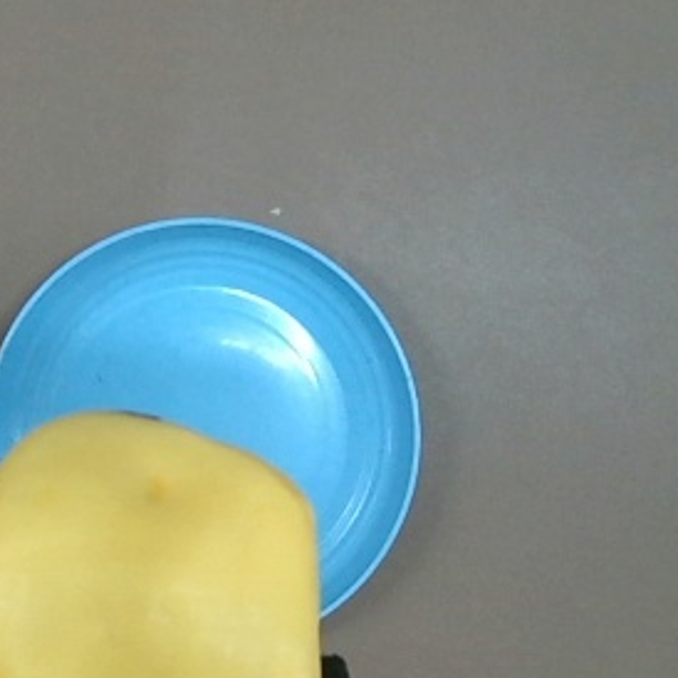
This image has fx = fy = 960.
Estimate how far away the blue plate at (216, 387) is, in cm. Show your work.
True span ≈ 19.0 cm
Edges: (25, 305), (417, 471)
Apparent span = √((417 - 25)² + (471 - 305)²) = 426 px
Depth = focal length · true span / apparent span = 960 · 19.0 / 426 = 42.8 cm
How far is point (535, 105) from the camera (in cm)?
43.7
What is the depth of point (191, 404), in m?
0.447
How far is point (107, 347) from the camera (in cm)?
44.8
